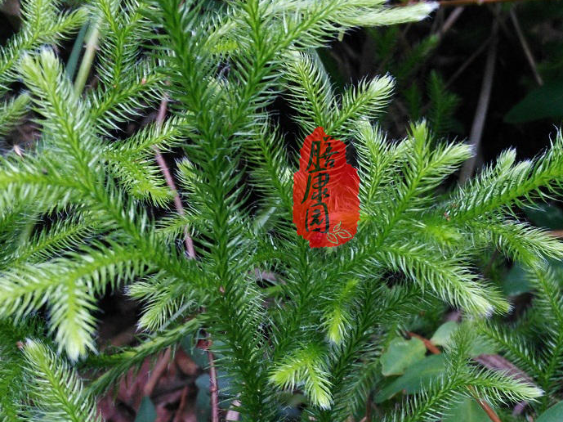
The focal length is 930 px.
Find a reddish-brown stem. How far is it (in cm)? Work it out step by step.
Pixel: (172, 183)
Endpoints: (161, 100), (192, 258)
Apparent size = √((192 − 161)² + (258 − 100)²) = 161 px
Real size ≈ 6.3 cm
Depth = focal length × real size / apparent size = 930 × 6.3 / 161 = 36.4 cm
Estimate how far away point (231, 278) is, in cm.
28.2
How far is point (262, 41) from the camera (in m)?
0.275
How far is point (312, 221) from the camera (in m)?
0.291
